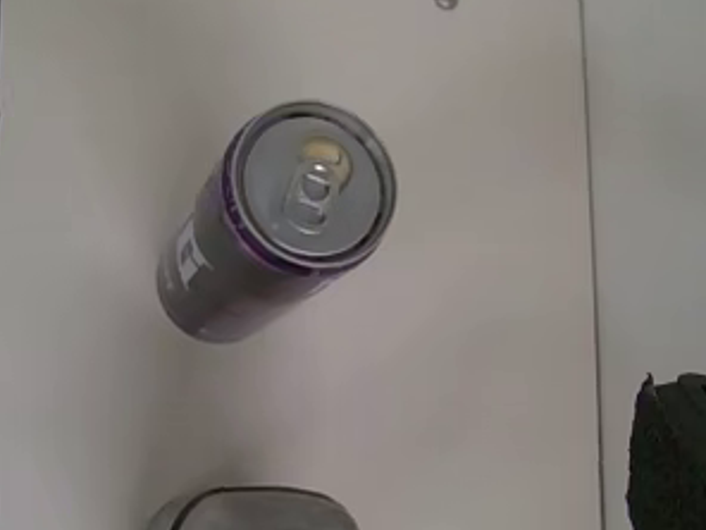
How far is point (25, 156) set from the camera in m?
0.42

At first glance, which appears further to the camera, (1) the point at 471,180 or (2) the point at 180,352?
(1) the point at 471,180

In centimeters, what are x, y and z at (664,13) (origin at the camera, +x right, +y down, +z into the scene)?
(15.5, -12.5, 47.2)

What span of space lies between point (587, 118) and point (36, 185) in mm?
294

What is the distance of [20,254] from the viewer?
40.9 centimetres

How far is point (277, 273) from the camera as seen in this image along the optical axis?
0.30 metres

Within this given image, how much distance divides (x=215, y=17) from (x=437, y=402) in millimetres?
215

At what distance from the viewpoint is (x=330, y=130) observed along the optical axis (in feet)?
1.00

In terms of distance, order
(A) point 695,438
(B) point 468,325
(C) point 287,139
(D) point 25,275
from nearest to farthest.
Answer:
(A) point 695,438 → (C) point 287,139 → (D) point 25,275 → (B) point 468,325

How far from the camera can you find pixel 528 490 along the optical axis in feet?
1.52

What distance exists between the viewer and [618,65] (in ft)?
1.65

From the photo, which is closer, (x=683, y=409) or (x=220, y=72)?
(x=683, y=409)

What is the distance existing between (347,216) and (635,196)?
0.23m

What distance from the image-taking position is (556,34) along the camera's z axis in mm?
531

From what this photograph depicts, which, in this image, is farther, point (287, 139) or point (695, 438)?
point (287, 139)

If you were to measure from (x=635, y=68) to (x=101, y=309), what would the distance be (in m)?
0.29

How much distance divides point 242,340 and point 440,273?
0.11 m

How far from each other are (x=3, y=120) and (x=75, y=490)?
16.4 centimetres

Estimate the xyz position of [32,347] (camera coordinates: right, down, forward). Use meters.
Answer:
(-0.137, 0.036, 0.402)

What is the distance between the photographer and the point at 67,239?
418 mm

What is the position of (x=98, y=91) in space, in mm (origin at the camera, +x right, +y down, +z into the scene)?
(-115, -78, 438)

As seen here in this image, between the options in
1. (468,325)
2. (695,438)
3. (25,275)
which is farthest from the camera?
(468,325)

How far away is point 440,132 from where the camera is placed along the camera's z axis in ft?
1.62
